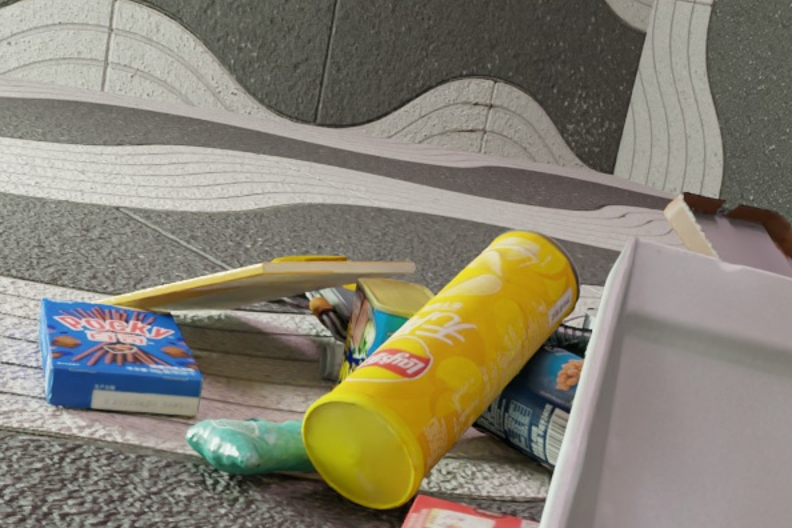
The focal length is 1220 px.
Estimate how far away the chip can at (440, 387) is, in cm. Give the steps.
Edge pixels: (561, 248), (327, 484)
Actual size parallel to the image plane ~ 19.4 cm
Apparent size = sqrt((561 - 327)**2 + (484 - 248)**2) = 332 px
Depth = focal length * actual size / apparent size = 1220 * 19.4 / 332 = 71.3 cm
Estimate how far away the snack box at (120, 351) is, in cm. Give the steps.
Edge pixels: (40, 352), (197, 364)
Actual size parallel to the image plane ~ 10.0 cm
Apparent size = sqrt((197 - 40)**2 + (364 - 352)**2) = 157 px
Depth = focal length * actual size / apparent size = 1220 * 10.0 / 157 = 77.7 cm
